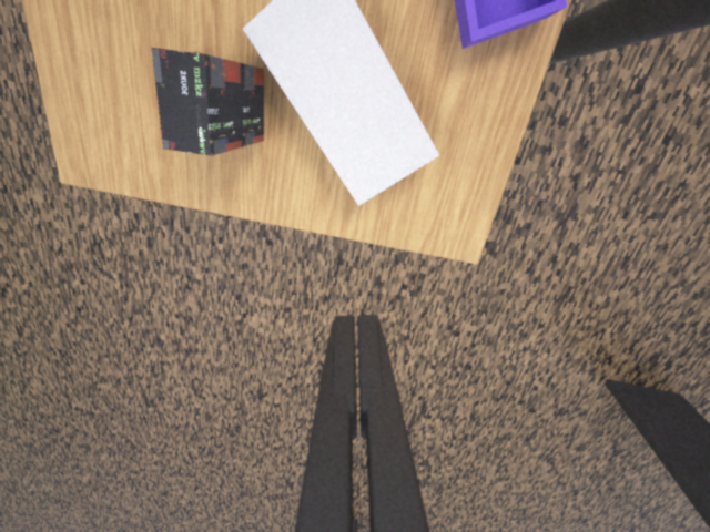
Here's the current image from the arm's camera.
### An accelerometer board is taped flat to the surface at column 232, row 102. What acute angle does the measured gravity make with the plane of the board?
approx. 0 degrees

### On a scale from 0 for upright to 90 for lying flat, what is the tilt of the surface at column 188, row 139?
approx. 90 degrees

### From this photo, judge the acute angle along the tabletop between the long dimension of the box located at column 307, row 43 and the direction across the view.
approx. 56 degrees

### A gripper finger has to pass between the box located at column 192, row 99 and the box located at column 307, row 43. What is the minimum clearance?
approx. 0.9 in

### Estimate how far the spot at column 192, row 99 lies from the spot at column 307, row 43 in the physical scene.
approx. 5.1 in

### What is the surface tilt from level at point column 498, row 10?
approx. 0 degrees

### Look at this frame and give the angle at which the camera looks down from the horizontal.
approx. 64 degrees

